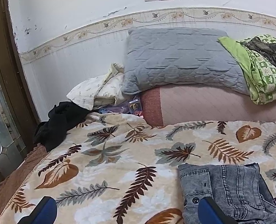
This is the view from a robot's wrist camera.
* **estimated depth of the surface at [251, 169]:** 36 centimeters
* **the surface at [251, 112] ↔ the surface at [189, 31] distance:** 52 centimeters
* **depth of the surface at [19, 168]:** 57 centimeters
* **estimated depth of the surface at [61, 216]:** 35 centimeters
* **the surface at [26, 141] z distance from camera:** 107 centimeters
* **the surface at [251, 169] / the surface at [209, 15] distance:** 89 centimeters
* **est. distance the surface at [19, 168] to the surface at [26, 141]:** 60 centimeters
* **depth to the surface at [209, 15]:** 85 centimeters
